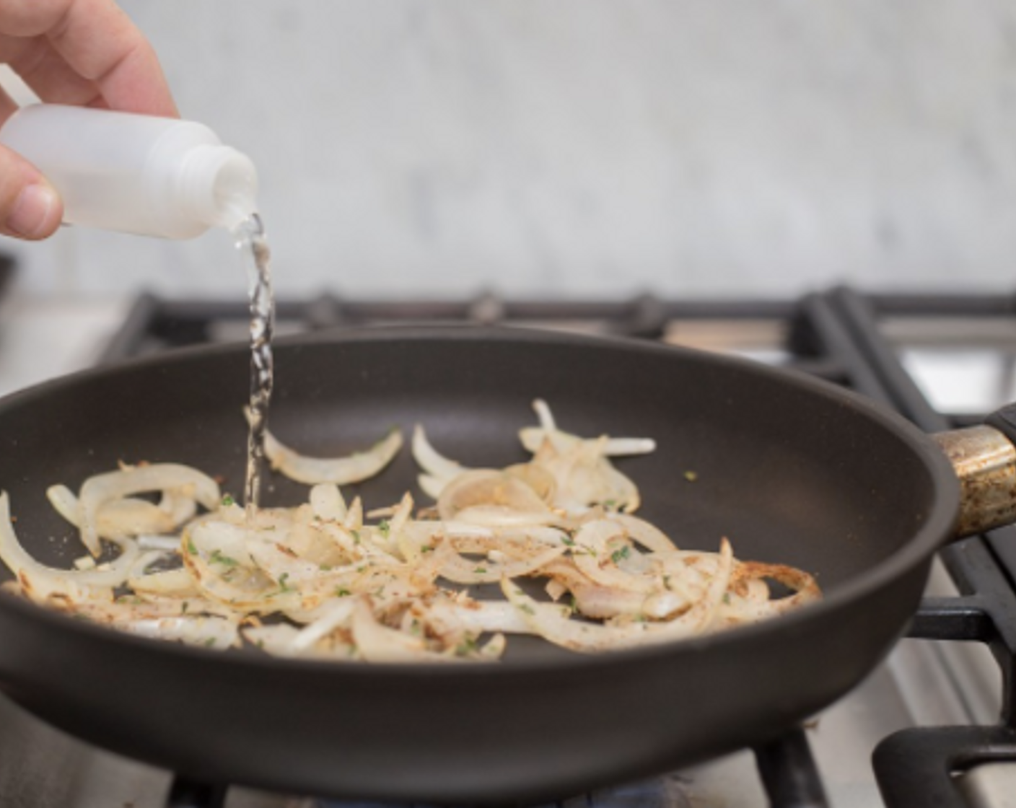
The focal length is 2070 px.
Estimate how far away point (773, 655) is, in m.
0.423
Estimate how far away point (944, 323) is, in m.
0.740
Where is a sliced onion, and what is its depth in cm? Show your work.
Position in the image: (136, 486)
Opposite edges: (77, 508), (206, 475)
Apparent size = sqrt((206 - 77)^2 + (508 - 475)^2) = 133 px
Physical size ≈ 3.6 cm
Distance from the camera = focal length * physical size / apparent size = 2070 * 3.6 / 133 = 56.0 cm
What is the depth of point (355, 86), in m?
0.733
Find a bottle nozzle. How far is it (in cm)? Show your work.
Position in the image: (219, 185)
Opposite edges: (195, 146), (241, 221)
Apparent size = sqrt((241 - 195)^2 + (221 - 146)^2) = 88 px
Physical size ≈ 2.1 cm
Distance from the camera = focal length * physical size / apparent size = 2070 * 2.1 / 88 = 49.4 cm
